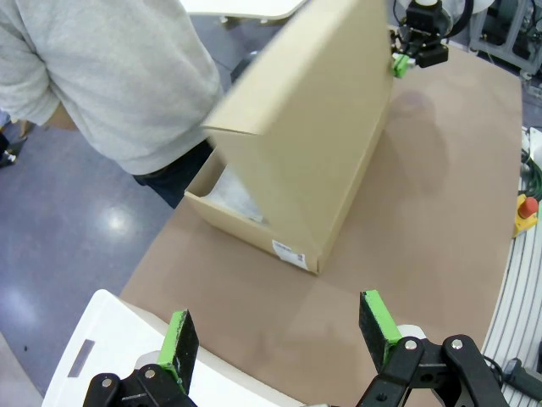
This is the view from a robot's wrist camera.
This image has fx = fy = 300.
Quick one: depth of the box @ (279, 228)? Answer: ~36 centimetres
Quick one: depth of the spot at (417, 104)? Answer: ~59 centimetres
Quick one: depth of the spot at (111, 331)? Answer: ~41 centimetres
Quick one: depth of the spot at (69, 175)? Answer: ~182 centimetres
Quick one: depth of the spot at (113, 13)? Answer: ~36 centimetres
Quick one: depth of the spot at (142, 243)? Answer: ~155 centimetres
